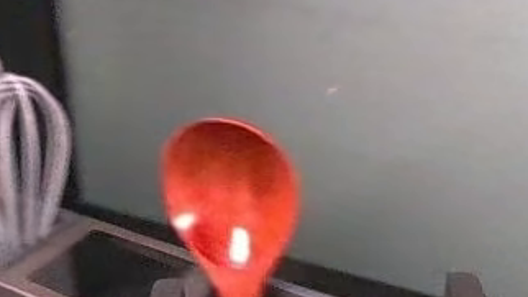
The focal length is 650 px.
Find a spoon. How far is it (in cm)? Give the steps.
Location: (230, 181)
Opposite edges: (194, 256), (298, 208)
Size in the image = sqrt((298 - 194)^2 + (256 - 208)^2) = 115 px
Real size: about 5.0 cm
Distance = focal length * real size / size in the image = 650 * 5.0 / 115 = 28.3 cm
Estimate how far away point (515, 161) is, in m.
0.774
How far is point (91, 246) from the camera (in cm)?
31.0
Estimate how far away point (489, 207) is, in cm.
80.4
